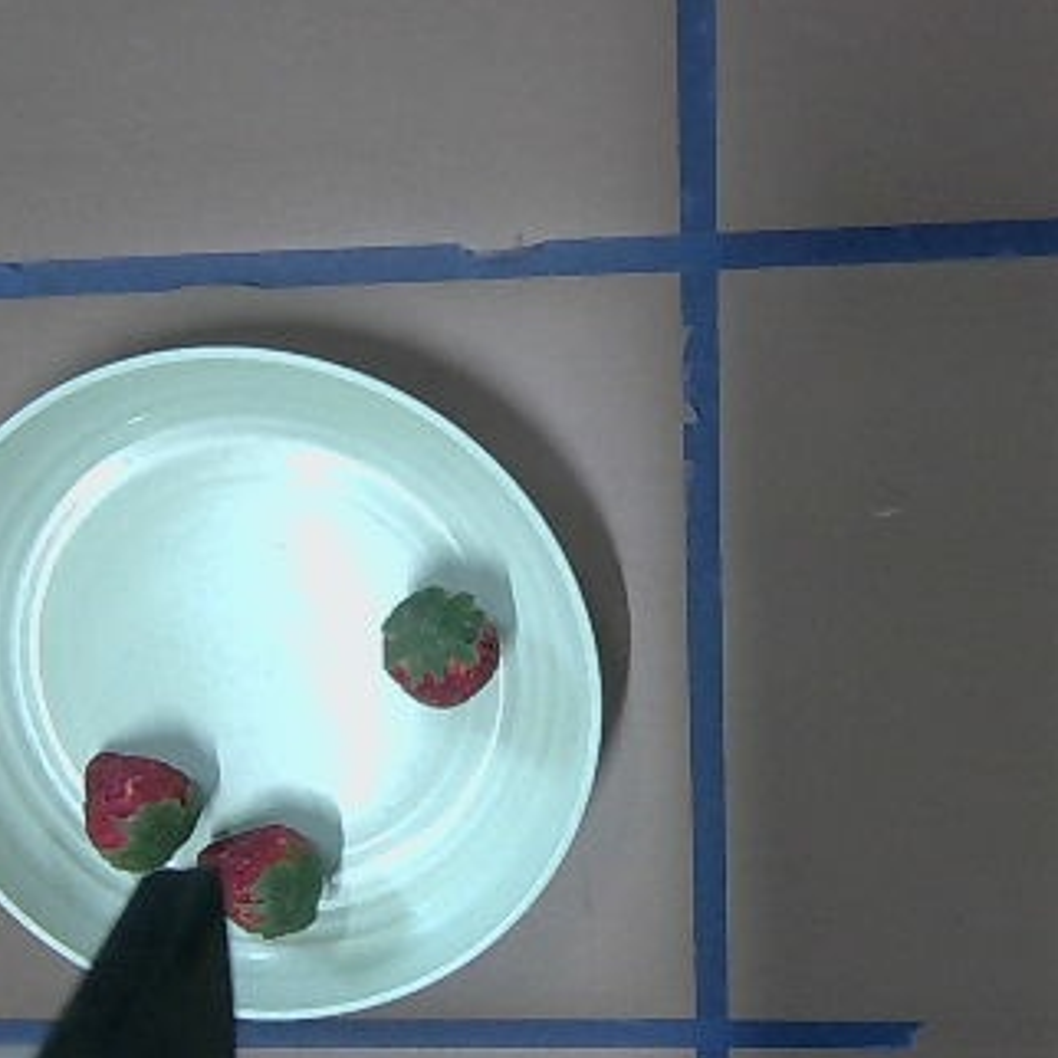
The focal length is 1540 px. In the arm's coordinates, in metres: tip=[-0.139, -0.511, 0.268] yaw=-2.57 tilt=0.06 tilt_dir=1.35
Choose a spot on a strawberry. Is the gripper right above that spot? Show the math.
Strawberry: pixel (435, 635)
Spot straight below the gripper: (678, 435)
Error right in the picture ≈ -0.064 m
Error up in the picture ≈ -0.047 m
Picture right, in the arm's axes = (cos(yaw), sin(yaw)) = (cos(-2.57), sin(-2.57)) = (-0.841, -0.541)
Picture up, in the arm's axes = (-sin(yaw), cos(yaw)) = (0.541, -0.841)
Move = error right × picture right + error up × picture up = -0.064 × (-0.841, -0.541) + (-0.047) × (0.541, -0.841) = (0.028, 0.074) m
New position = tip + move = (-0.139, -0.511) + (0.028, 0.074) = (-0.111, -0.437) m
Length of the move = √(0.028² + 0.074²) = 0.079 m
Lined up (within 0.02 m)? 0.079 ≥ 0.02, so no
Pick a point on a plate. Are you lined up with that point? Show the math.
Plate: pixel (165, 563)
Spot straight below the gripper: (678, 435)
Error right in the picture ≈ -0.143 m
Error up in the picture ≈ -0.034 m
Picture right, in the arm's axes = (cos(yaw), sin(yaw)) = (cos(-2.57), sin(-2.57)) = (-0.841, -0.541)
Picture up, in the arm's axes = (-sin(yaw), cos(yaw)) = (0.541, -0.841)
Move = error right × picture right + error up × picture up = -0.143 × (-0.841, -0.541) + (-0.034) × (0.541, -0.841) = (0.102, 0.106) m
New position = tip + move = (-0.139, -0.511) + (0.102, 0.106) = (-0.037, -0.405) m
Length of the move = √(0.102² + 0.106²) = 0.147 m
Lined up (within 0.02 m)? 0.147 ≥ 0.02, so no
